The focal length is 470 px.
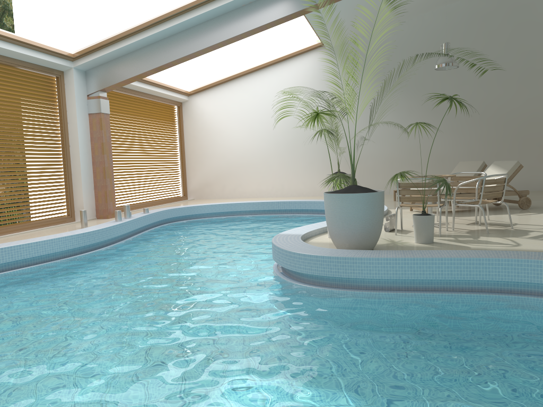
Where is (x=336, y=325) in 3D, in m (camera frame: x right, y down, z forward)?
(0.49, 0.93, 3.57)

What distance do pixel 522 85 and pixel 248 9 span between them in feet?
25.1

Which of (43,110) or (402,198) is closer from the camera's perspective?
(402,198)

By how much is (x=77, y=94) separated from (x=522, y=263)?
8.49 m

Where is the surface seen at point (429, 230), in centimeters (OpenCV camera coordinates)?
(180, 31, 536)

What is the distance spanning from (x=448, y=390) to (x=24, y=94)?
8858 mm

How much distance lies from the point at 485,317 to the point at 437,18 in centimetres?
1089

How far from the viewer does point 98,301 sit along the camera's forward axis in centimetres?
451

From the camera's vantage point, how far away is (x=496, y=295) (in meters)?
4.14

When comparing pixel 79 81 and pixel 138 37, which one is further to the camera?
pixel 79 81

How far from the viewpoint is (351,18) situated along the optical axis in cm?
1118

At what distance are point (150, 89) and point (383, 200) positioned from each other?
8.90 m

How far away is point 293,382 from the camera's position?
2.66 metres

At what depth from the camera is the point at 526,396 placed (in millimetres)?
2407

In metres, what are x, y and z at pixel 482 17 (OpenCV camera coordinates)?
(5.45, -4.81, 12.14)

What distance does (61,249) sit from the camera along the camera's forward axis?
676 centimetres

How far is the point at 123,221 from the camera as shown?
8.40 metres

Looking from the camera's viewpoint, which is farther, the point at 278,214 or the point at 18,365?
the point at 278,214

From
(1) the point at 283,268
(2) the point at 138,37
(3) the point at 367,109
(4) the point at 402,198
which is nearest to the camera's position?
(1) the point at 283,268

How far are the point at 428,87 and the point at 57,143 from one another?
929 centimetres

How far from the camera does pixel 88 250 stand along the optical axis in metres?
7.38

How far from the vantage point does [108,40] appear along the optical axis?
29.2 feet

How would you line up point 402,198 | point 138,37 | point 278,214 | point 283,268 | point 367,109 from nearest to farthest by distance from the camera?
1. point 283,268
2. point 402,198
3. point 138,37
4. point 278,214
5. point 367,109
